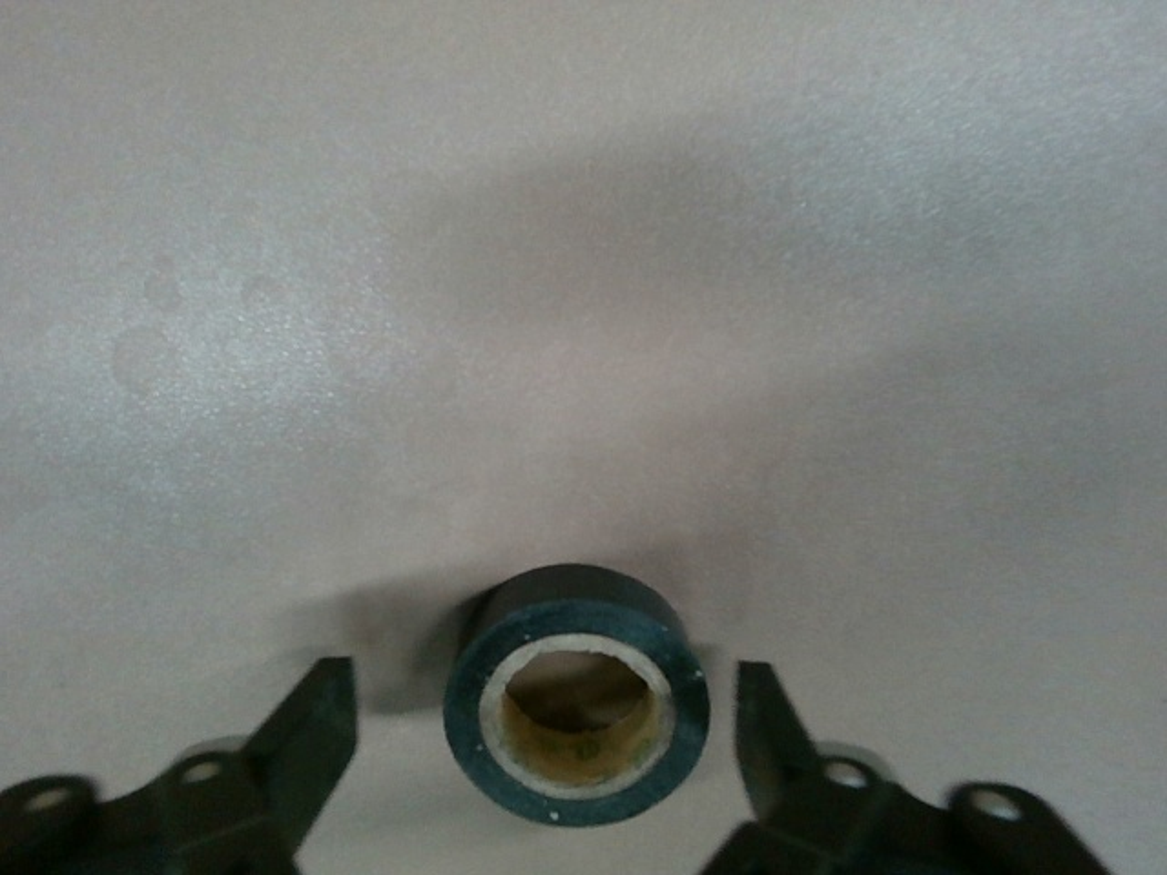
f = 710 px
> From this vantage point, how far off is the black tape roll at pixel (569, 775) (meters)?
0.149m.
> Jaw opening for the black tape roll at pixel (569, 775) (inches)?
2.1in.
